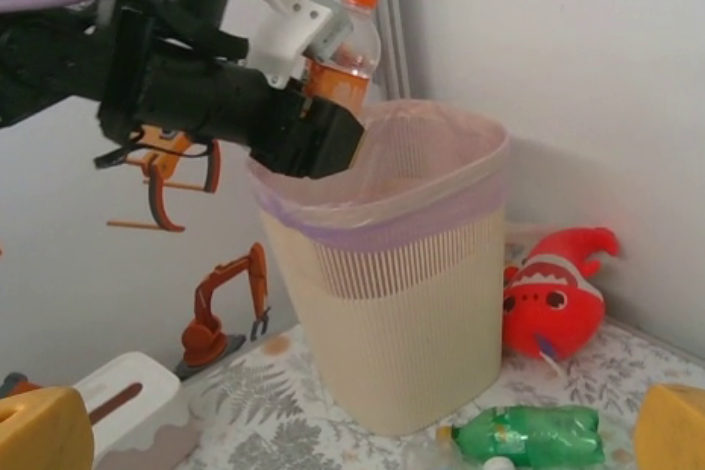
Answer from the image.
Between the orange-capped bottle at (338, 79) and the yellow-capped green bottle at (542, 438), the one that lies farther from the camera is the yellow-capped green bottle.
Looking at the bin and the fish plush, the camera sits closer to the bin.
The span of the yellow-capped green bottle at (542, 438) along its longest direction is 137 millimetres.
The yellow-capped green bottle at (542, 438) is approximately 56 millimetres in width.
